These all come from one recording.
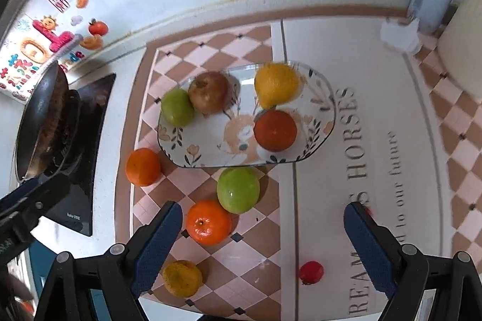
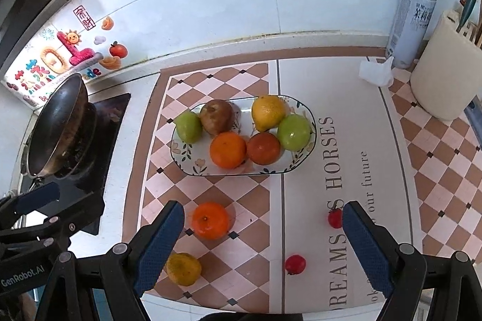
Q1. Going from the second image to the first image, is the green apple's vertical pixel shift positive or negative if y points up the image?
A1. Negative.

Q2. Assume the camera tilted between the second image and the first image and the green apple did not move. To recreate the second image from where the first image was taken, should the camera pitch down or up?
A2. Down.

